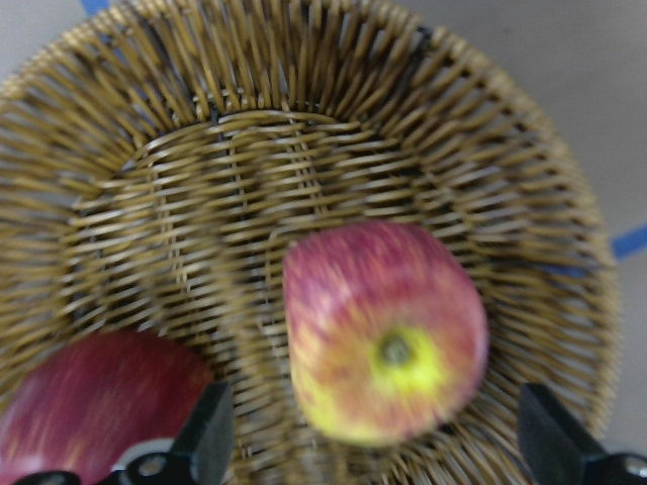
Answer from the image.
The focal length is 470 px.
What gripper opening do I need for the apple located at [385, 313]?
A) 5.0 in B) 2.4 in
B
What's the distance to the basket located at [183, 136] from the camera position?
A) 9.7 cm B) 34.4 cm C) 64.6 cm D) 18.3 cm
D
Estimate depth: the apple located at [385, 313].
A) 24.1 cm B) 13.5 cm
B
